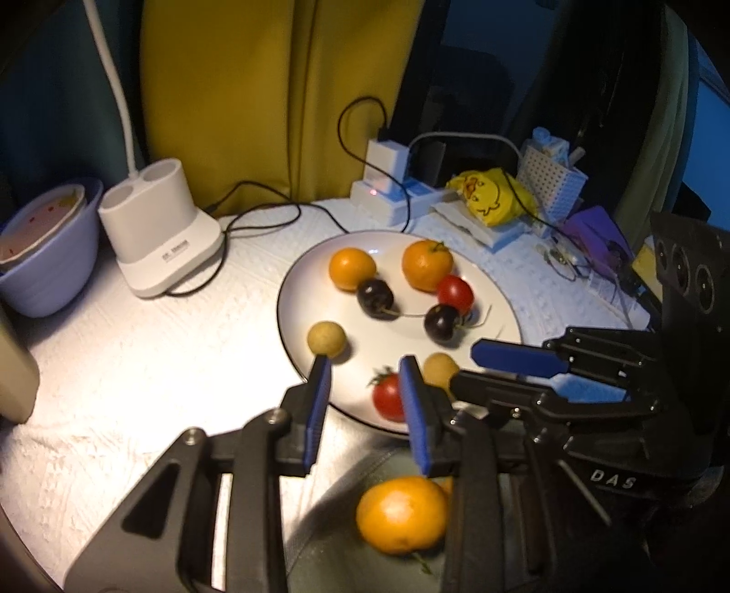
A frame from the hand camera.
**Question:** Taking the white basket at (556, 186) as reference, does the larger orange at (427, 260) lie to the right or left of it in the picture?
**Answer:** left

**Question:** In the image, should the red cherry tomato at (452, 291) move up or down to reach the white basket at (556, 186)?
**Answer:** up

**Question:** relative to the red cherry tomato at (452, 291), is the yellow bag at (487, 194) down or up in the photo
**Answer:** up

